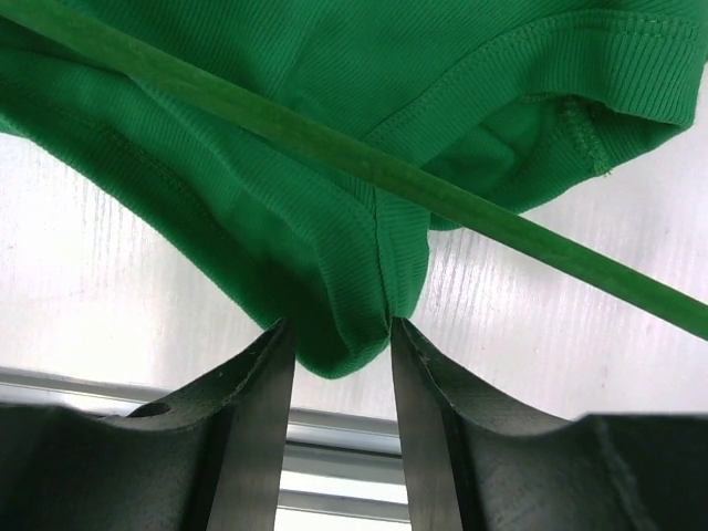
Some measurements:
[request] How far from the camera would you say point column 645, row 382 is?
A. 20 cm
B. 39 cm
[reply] A.
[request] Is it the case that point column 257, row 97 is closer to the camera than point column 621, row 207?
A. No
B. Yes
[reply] B.
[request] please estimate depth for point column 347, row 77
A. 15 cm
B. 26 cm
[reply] A.
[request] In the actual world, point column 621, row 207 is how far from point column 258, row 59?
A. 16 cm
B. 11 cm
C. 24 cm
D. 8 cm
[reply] A.
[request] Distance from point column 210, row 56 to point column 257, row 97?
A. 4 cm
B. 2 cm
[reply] A.
